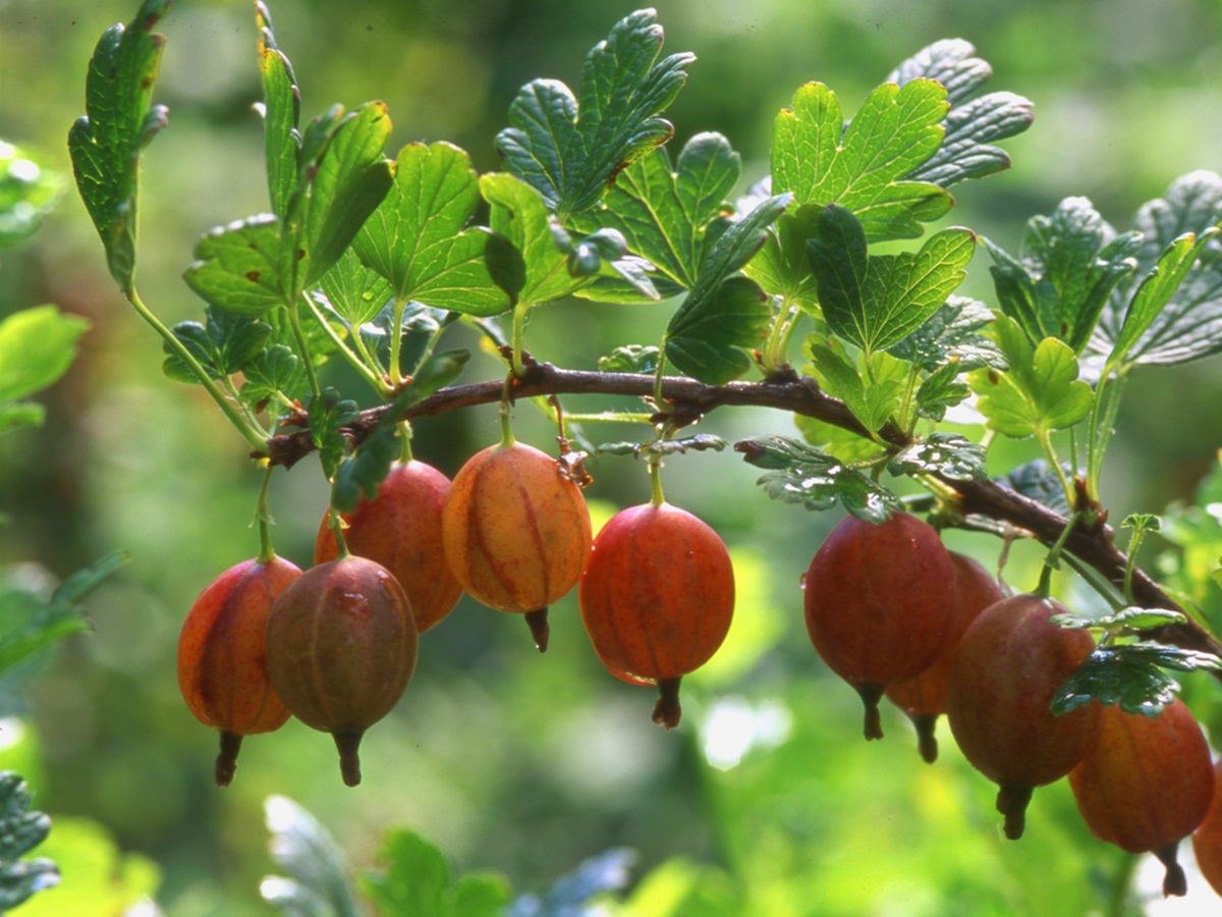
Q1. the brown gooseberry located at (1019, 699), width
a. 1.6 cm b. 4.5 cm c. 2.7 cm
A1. a. 1.6 cm

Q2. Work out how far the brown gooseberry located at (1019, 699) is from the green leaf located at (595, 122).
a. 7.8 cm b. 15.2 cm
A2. a. 7.8 cm

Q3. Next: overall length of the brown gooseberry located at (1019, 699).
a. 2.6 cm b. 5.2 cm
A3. a. 2.6 cm

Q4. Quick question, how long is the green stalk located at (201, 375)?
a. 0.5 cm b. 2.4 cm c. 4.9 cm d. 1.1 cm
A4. b. 2.4 cm

